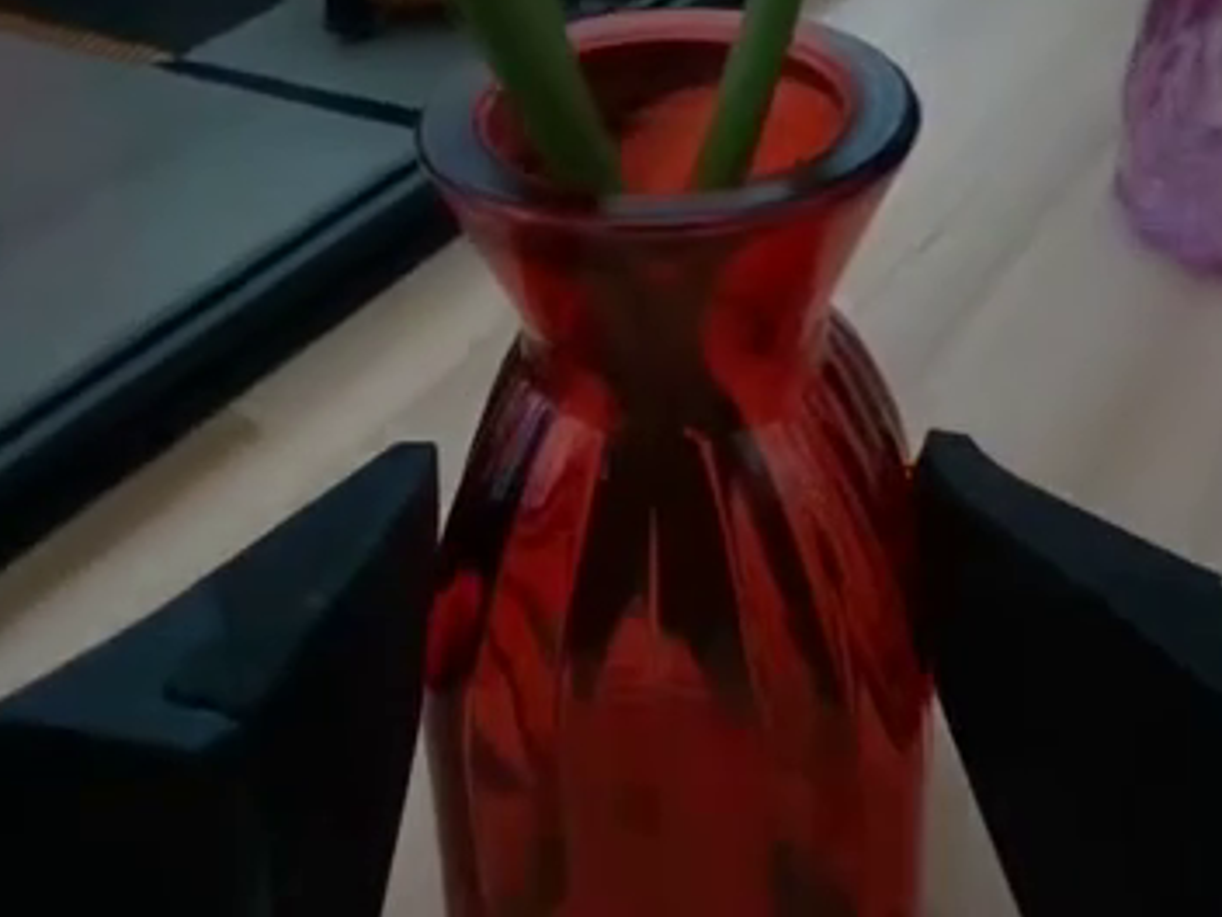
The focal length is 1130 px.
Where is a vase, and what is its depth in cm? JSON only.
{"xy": [675, 682], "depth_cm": 8.6}
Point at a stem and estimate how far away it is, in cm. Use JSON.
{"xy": [737, 88], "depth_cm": 8.9}
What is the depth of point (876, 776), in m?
0.091
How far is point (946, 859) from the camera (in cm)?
14.3
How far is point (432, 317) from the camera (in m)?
0.268
